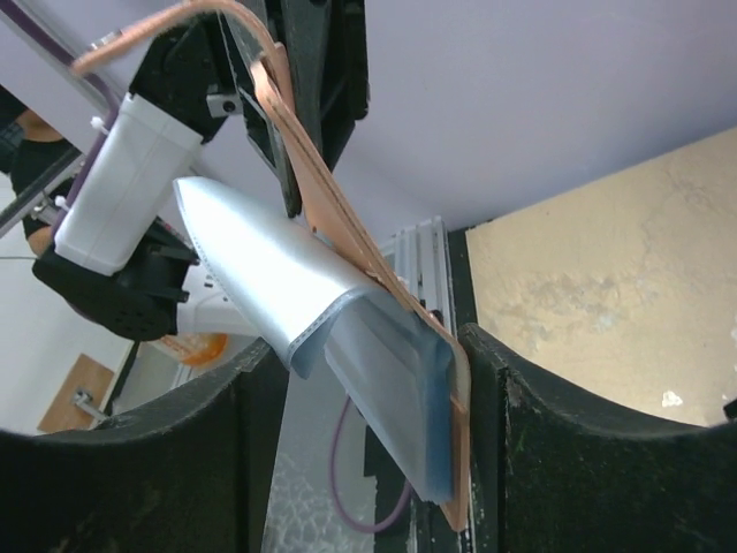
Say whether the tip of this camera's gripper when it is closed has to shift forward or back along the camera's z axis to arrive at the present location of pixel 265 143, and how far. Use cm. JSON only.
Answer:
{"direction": "forward", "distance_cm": 5.7}

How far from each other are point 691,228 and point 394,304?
551mm

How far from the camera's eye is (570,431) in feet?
0.207

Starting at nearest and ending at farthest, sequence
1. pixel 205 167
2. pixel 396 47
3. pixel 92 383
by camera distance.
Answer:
pixel 396 47 < pixel 205 167 < pixel 92 383

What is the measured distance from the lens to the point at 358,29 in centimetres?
20.3

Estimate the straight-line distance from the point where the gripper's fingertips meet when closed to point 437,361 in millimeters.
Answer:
33

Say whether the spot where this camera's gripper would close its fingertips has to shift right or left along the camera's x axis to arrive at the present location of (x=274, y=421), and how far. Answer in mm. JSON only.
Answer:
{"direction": "left", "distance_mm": 27}

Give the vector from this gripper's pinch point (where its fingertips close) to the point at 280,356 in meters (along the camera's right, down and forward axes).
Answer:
(-0.024, 0.004, -0.029)

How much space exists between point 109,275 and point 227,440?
370 millimetres

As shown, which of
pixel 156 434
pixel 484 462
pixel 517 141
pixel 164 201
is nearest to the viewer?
pixel 156 434

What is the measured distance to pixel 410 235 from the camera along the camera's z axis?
0.792 metres

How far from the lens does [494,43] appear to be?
21.84 inches

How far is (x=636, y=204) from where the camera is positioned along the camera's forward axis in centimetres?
58.9

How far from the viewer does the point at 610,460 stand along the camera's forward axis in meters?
0.052

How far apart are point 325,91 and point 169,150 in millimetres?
165

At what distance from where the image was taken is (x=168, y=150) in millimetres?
316

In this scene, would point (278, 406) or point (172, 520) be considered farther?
point (278, 406)

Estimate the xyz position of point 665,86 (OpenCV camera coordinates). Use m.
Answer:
(0.374, -0.253, 0.578)

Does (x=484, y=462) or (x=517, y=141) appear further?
(x=517, y=141)

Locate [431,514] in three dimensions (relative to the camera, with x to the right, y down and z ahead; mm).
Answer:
(60, 252, 488)

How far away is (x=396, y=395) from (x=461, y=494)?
37 mm

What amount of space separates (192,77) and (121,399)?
2844mm

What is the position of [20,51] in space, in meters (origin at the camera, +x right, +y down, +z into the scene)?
(-0.555, -0.360, 0.698)

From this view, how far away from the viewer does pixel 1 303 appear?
2.281 metres

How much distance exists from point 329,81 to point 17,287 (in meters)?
2.875

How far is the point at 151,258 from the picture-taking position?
43.0cm

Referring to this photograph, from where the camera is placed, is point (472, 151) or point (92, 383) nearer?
point (472, 151)
